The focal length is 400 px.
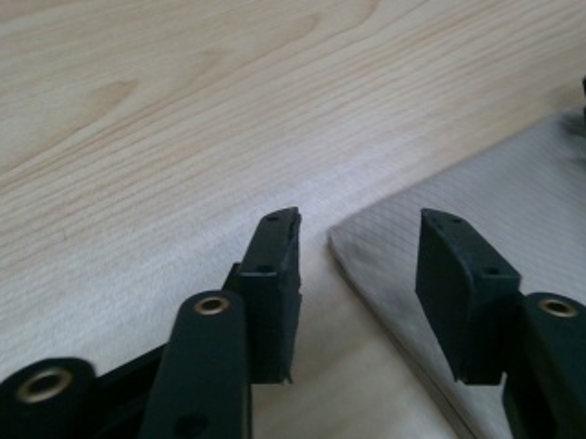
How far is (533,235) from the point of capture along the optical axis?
13.5cm

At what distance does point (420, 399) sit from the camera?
11.0 centimetres

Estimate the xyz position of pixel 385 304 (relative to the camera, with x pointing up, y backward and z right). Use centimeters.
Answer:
(-2.6, -12.0, 2.9)

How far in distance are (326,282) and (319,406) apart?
3.5cm

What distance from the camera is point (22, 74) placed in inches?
5.97

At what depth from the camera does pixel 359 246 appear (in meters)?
0.129

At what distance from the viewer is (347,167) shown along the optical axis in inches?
5.60

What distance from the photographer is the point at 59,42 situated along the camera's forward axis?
16.0cm

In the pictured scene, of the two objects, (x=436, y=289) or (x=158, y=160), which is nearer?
(x=436, y=289)

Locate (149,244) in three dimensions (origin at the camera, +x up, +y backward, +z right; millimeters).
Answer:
(-8, -126, -44)

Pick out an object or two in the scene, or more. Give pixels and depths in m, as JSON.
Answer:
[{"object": "cloth", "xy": [519, 211], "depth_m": 0.139}]

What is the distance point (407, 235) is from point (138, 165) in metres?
0.094

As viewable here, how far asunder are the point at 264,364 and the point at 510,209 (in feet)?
0.359

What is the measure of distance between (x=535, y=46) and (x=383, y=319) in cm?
15.3

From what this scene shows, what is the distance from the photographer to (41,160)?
0.448 ft

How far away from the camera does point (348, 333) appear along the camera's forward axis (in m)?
0.117

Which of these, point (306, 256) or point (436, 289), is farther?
point (306, 256)

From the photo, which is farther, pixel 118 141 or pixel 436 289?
pixel 118 141
